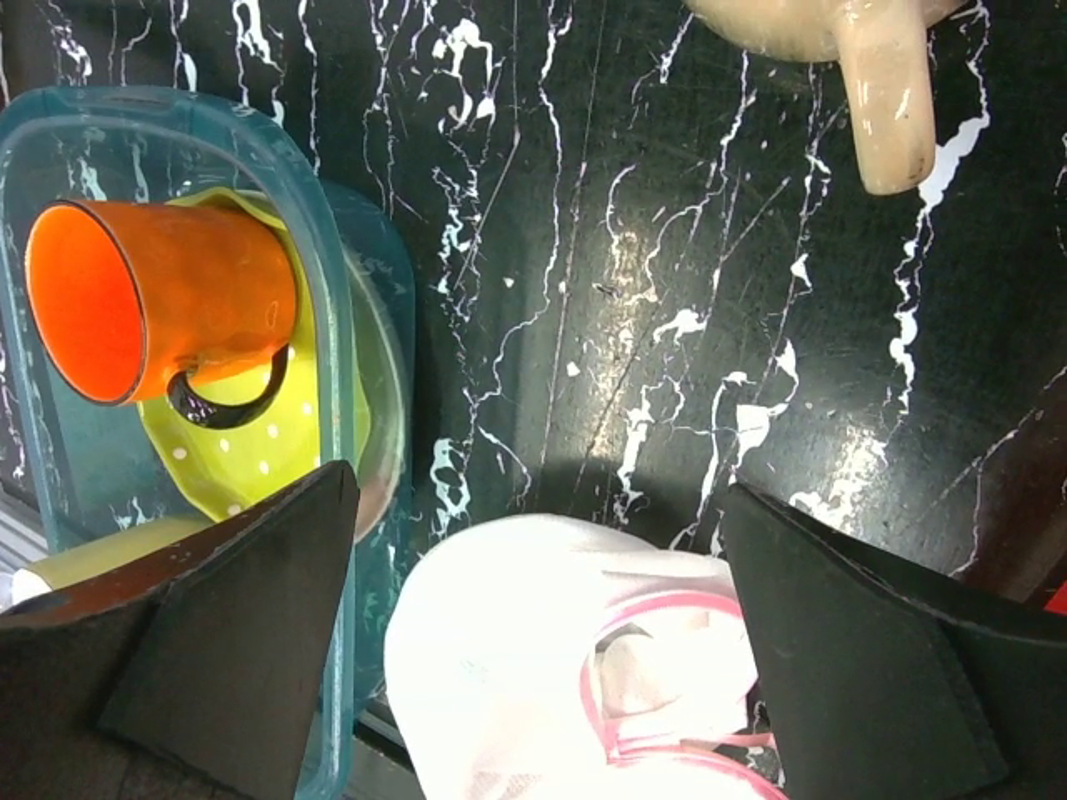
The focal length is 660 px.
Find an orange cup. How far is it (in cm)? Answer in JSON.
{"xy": [150, 295], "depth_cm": 25.9}
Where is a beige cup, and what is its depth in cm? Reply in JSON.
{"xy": [876, 37], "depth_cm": 14.4}
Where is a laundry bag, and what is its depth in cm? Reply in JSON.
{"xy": [569, 659], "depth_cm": 25.1}
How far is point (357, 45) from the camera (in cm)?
29.9
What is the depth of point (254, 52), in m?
0.330
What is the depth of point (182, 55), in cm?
35.5
